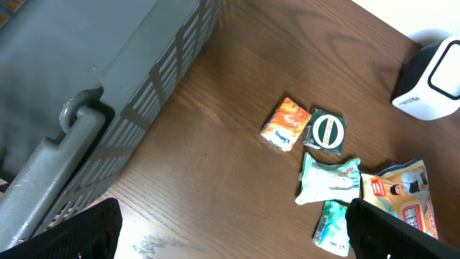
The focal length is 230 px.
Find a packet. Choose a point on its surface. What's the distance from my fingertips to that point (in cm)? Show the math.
Where the fingertips would meet: pixel (229, 212), depth ≈ 9.5 cm
Packet: pixel (331, 182), depth ≈ 36.6 cm
Ahead = object depth - fingertip depth = 36.6 - 9.5 = 27.1 cm
Right of the fingertips ≈ 15.8 cm
Down from the fingertips ≈ 4.9 cm
Distance = √(ahead² + right² + down²) = √(27.1² + 15.8² + 4.9²) = 31.7 cm
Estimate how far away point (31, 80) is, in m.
0.328
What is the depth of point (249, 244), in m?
0.367
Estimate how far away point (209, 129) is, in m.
0.379
